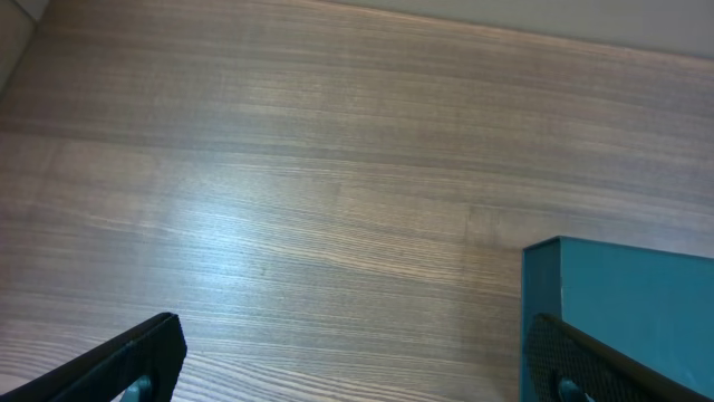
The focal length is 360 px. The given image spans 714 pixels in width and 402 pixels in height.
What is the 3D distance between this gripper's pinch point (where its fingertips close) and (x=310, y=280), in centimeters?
33.6

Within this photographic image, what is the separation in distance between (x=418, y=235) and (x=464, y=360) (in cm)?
14.9

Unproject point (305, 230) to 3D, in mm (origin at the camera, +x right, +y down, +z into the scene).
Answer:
(-63, 34, 438)

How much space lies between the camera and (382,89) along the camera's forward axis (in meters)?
0.50

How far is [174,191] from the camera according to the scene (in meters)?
0.45

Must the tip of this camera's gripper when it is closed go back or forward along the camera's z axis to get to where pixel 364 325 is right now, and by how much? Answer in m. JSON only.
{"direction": "forward", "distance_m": 0.314}

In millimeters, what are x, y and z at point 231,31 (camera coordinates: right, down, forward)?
(-181, -245, 518)

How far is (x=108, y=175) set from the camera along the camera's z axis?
451 mm

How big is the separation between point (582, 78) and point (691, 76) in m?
0.16

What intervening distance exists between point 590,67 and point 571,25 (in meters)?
0.07

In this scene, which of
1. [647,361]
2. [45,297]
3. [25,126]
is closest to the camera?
[647,361]

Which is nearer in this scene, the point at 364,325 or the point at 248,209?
the point at 364,325

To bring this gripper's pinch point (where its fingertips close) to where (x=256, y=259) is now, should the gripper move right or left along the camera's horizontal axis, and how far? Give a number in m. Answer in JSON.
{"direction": "left", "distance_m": 0.118}

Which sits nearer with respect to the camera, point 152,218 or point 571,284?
point 571,284

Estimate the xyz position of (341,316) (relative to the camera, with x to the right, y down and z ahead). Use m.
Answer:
(-0.017, 0.130, 0.411)

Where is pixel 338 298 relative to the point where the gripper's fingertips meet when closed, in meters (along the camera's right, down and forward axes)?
(-0.021, 0.077, 0.322)

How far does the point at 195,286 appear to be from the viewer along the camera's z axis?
1.365ft

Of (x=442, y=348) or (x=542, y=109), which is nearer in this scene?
(x=442, y=348)

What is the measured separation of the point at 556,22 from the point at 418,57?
203mm

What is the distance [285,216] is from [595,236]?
0.38 metres

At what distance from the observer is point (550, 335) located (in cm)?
8.5

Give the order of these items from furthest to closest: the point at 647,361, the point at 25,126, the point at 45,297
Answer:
the point at 25,126 → the point at 45,297 → the point at 647,361

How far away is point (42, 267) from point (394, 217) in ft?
1.37

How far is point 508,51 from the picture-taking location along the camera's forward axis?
0.52 m

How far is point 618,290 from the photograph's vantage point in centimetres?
34.7

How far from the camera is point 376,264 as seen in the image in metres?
0.43

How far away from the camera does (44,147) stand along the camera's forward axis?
1.509 feet
